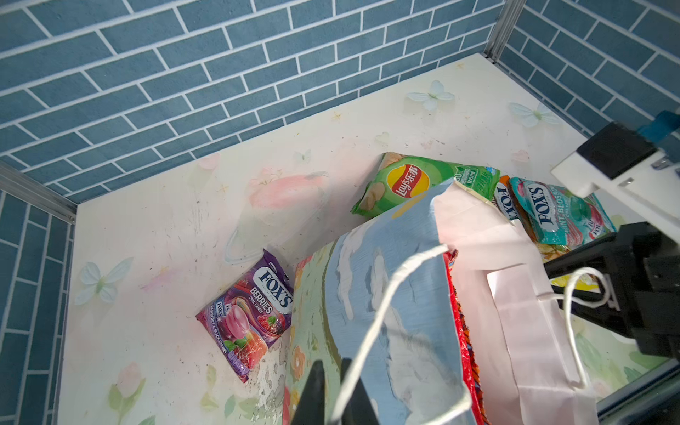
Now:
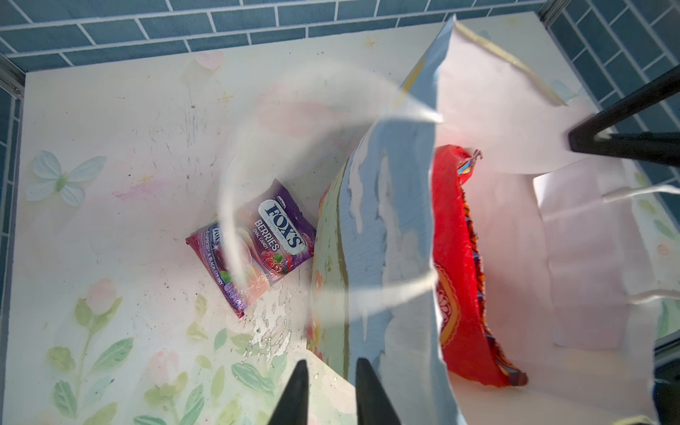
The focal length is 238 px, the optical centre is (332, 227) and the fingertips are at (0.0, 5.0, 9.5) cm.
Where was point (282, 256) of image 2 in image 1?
[276, 317]
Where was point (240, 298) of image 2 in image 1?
[242, 363]
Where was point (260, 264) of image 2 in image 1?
[257, 328]
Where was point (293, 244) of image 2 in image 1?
[285, 304]
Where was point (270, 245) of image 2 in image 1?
[264, 309]
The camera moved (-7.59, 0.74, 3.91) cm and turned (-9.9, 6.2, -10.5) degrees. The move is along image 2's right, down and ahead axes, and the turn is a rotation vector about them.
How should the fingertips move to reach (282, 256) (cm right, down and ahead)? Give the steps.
Same point in image 1: (276, 317)
Lens distortion: small
With the camera's turn undone = (276, 317) rotated by (9.9, -6.2, 10.5) degrees = (239, 261)
Parallax in x = 239 - 282 = -43 px
Pixels from centre = 239 - 332 = -93 px
Depth = (focal length · move right - pixels from centre · move ahead) / parallax = (238 · (-7.59) - (-93) · 3.91) / (-43) = (-1806.42 - (-363.63)) / (-43) = -1442.79 / (-43) = 33.6 cm
Right of the camera ≈ -7.0 cm
Down from the camera ≈ 3.8 cm
Offset = (right, down, depth) - fingertips = (-7.0, 3.8, 33.6) - (0.0, 5.0, 9.5) = (-7.0, -1.2, 24.1) cm
Between the fingers? no
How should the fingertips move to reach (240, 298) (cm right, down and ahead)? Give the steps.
Same point in image 1: (242, 363)
Lens distortion: small
With the camera's turn undone = (242, 363) rotated by (9.9, -6.2, 10.5) degrees = (200, 299)
Parallax in x = 200 - 240 = -40 px
Pixels from centre = 200 - 332 = -132 px
Depth = (focal length · move right - pixels from centre · move ahead) / parallax = (238 · (-7.59) - (-132) · 3.91) / (-40) = (-1806.42 - (-516.12)) / (-40) = -1290.3 / (-40) = 32.3 cm
Right of the camera ≈ -12.4 cm
Down from the camera ≈ 8.9 cm
Offset = (right, down, depth) - fingertips = (-12.4, 8.9, 32.3) - (0.0, 5.0, 9.5) = (-12.4, 3.9, 22.8) cm
Between the fingers? no
